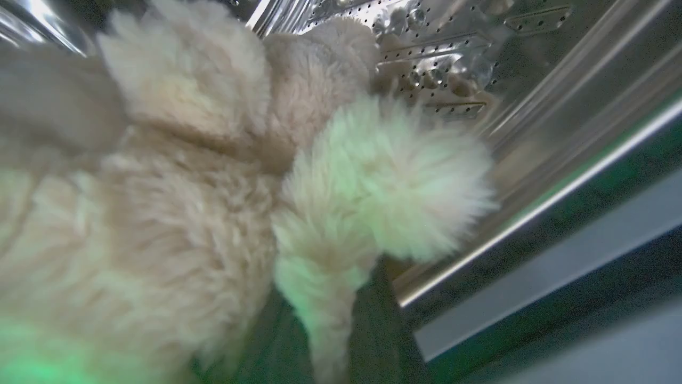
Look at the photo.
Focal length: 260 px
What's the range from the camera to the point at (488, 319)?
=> It's about 82 millimetres away.
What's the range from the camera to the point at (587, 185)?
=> It's about 70 millimetres away.
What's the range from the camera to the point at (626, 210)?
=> It's about 64 millimetres away.
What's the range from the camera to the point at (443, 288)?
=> It's about 91 millimetres away.
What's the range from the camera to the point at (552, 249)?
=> It's about 74 millimetres away.
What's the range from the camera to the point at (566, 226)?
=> It's about 73 millimetres away.
